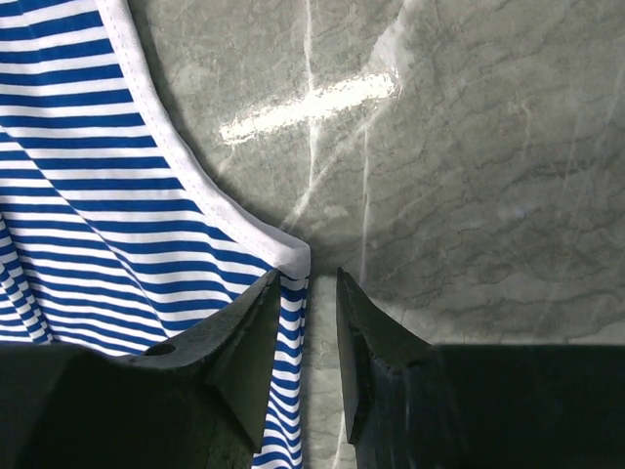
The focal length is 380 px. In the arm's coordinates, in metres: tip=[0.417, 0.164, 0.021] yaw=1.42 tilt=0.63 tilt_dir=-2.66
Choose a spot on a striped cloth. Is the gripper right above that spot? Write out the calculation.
Striped cloth: pixel (124, 248)
Where the gripper would land: (309, 277)
Offset right in the picture ~ -0.088 m
Offset up in the picture ~ 0.001 m
Picture right, in the arm's axes = (cos(yaw), sin(yaw)) = (cos(1.42), sin(1.42)) = (0.150, 0.989)
Picture up, in the arm's axes = (-sin(yaw), cos(yaw)) = (-0.989, 0.150)
Move = offset right * picture right + offset up * picture up = -0.088 * (0.150, 0.989) + 0.001 * (-0.989, 0.150) = (-0.014, -0.087) m
New position = tip + move = (0.417, 0.164) + (-0.014, -0.087) = (0.403, 0.077) m
Length of the move = sqrt((-0.014)**2 + (-0.087)**2) = 0.088 m
Lined up (within 0.02 m)? 0.088 >= 0.02, so no
